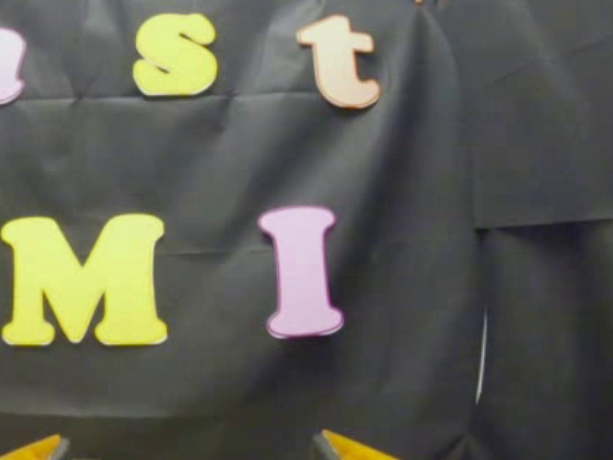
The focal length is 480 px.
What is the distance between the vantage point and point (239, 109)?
1.101 metres

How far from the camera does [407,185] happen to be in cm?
115.5

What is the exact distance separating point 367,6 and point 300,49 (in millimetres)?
360

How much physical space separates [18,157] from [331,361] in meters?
0.880

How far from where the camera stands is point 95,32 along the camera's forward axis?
3.419ft

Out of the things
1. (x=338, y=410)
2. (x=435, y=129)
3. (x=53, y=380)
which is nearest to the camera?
(x=53, y=380)

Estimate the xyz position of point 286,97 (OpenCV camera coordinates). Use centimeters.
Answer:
(-3.7, -37.5, 114.2)

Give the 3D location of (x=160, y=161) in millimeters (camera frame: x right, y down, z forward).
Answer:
(-323, -178, 1014)

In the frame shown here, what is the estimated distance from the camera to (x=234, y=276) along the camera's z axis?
38.39 inches

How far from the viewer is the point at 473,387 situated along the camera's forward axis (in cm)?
109.5

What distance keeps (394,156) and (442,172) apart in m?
0.143

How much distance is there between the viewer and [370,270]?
1.075 meters

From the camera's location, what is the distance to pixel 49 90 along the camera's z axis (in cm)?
97.7

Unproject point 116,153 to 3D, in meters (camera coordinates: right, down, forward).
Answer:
(-0.420, -0.204, 0.988)

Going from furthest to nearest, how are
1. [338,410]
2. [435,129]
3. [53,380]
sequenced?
[435,129]
[338,410]
[53,380]

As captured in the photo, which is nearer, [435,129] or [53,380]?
[53,380]

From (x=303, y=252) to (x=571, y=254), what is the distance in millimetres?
590

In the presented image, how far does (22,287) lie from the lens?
84.8 centimetres

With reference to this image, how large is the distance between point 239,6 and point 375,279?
91.5cm

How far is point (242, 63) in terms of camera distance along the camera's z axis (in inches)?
45.32

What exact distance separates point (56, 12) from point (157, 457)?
130.4 cm

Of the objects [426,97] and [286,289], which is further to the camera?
[426,97]

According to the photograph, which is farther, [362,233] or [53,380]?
[362,233]
